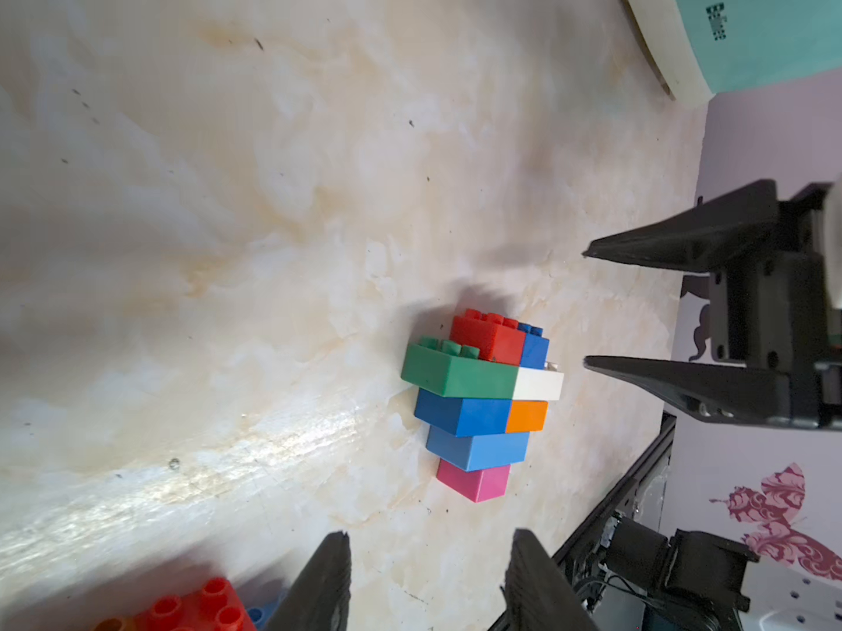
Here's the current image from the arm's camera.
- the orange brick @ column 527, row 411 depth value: 0.25 meters
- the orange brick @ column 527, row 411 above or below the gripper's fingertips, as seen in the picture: above
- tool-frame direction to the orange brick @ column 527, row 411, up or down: down
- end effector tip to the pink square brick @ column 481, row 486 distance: 0.14 meters
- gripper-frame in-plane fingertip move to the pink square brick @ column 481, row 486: 0.03 meters to the right, then 0.09 meters down
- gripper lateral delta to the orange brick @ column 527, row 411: 0.07 meters to the right
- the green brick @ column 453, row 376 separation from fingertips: 0.10 meters
